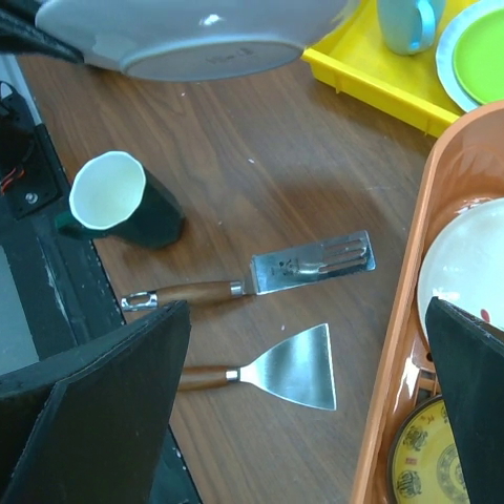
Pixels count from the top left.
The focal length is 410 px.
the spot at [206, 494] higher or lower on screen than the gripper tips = Lower
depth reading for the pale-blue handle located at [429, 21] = 42.6 cm
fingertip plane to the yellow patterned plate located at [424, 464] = 1.1 cm
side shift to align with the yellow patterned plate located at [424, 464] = Right: 10.3 cm
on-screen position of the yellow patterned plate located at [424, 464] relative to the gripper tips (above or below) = Below
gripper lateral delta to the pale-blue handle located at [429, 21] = Right: 12.5 cm
